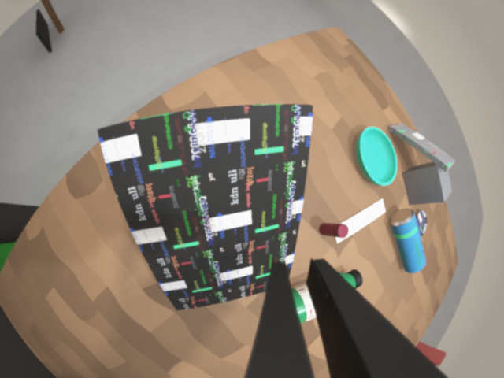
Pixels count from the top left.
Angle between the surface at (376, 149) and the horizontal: 0 degrees
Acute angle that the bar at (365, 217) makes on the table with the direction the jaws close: 19 degrees
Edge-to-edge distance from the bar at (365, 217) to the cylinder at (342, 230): 5 millimeters
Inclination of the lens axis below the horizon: 74 degrees
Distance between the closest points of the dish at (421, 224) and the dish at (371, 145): 138 millimeters
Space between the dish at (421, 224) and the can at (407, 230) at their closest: 38 millimeters
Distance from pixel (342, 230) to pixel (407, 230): 165 millimeters
